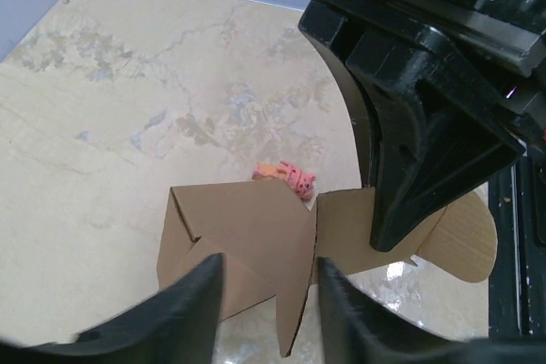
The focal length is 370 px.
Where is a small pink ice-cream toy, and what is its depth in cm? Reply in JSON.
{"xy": [300, 181], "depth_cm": 42.0}
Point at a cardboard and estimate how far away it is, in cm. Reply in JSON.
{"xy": [255, 223], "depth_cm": 28.7}
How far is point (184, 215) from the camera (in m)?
0.265
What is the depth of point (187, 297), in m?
0.098
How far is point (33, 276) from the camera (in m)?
0.383
